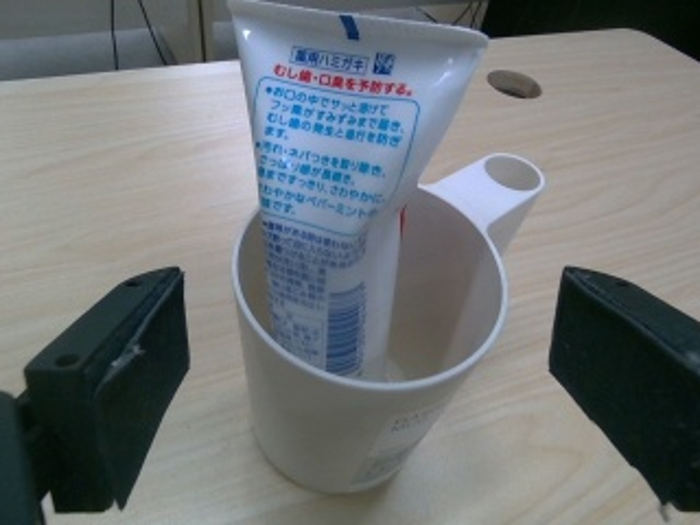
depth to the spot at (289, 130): 11.3 cm
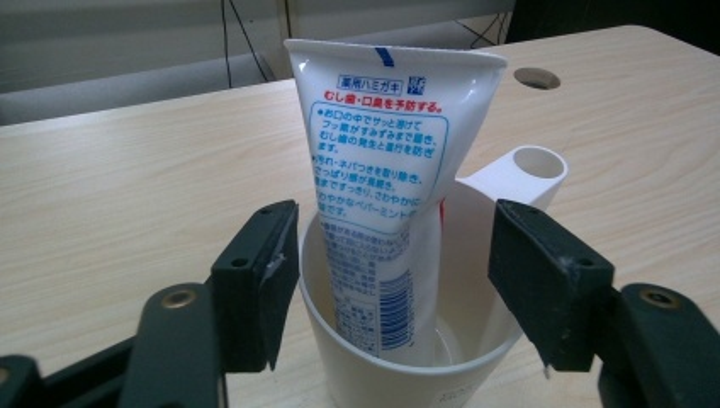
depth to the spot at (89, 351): 18.7 cm
